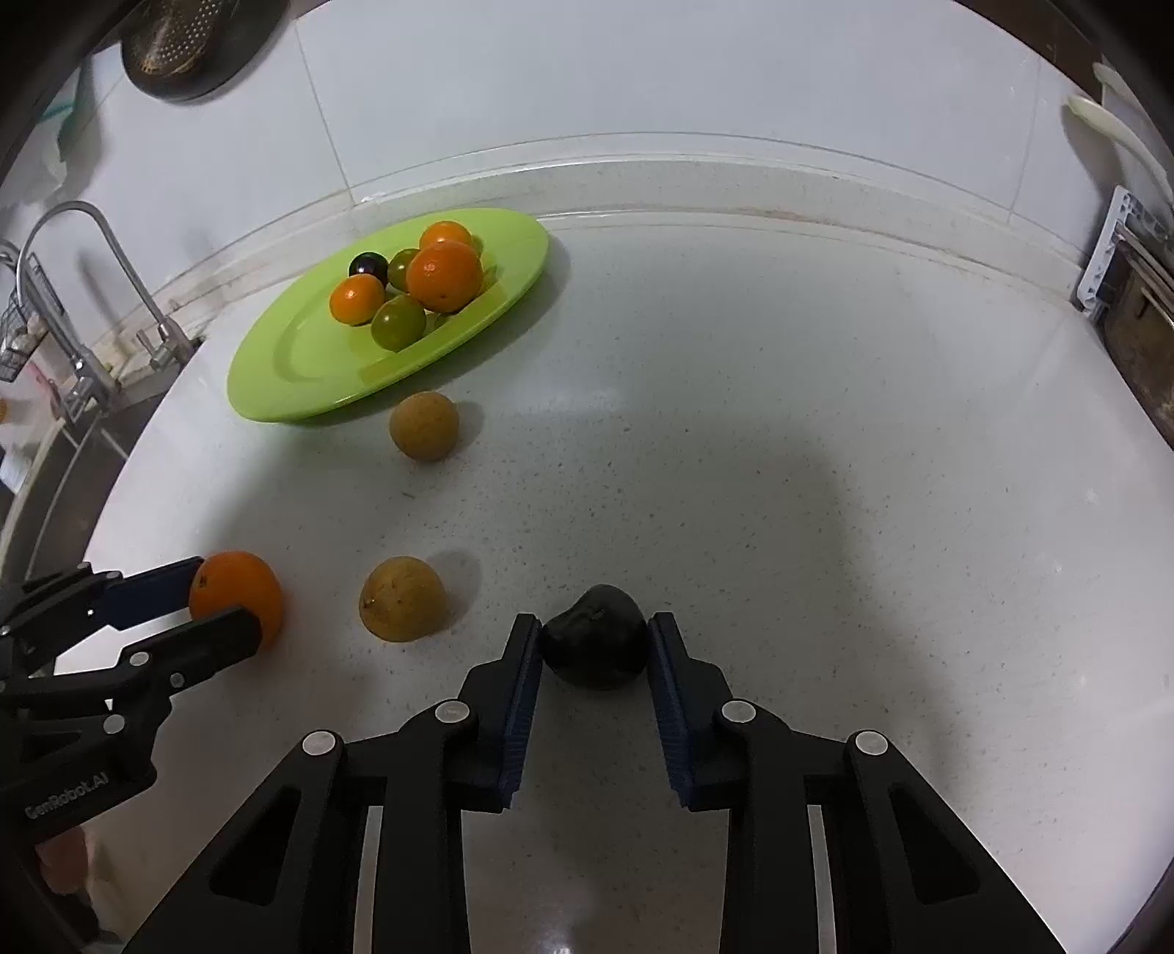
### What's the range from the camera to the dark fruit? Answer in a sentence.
The dark fruit has a depth from the camera of 10.7 centimeters.

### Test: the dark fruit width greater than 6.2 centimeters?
no

